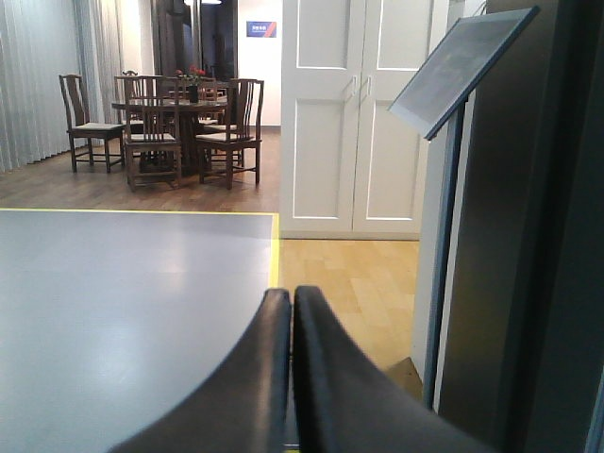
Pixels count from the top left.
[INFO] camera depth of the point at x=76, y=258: 2.590 metres.
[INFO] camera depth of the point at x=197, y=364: 1.695 metres.
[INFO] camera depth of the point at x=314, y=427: 0.077 metres.
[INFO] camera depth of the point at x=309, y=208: 2.662 metres.
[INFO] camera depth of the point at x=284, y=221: 2.688 metres.
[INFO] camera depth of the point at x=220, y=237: 2.797 metres.
